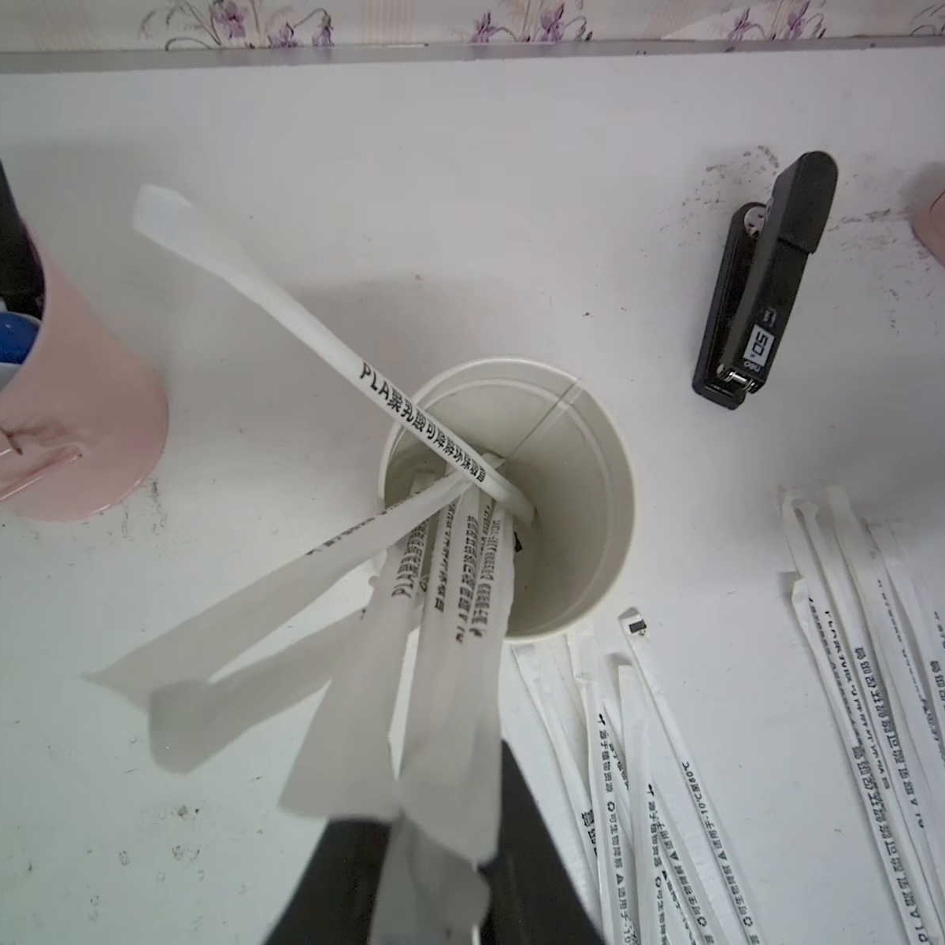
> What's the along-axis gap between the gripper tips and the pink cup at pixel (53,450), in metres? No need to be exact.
0.12 metres
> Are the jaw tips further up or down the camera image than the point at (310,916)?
up
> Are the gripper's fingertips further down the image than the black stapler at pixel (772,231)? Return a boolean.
true
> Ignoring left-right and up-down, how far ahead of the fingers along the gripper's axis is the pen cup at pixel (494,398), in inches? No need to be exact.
5 inches
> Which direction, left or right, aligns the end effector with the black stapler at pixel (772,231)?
right
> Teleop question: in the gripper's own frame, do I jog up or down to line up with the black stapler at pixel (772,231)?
up
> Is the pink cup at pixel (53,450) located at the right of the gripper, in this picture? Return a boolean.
false
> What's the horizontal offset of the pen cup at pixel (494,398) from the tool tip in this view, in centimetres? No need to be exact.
2 centimetres right
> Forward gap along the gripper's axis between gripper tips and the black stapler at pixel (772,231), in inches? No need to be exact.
11 inches
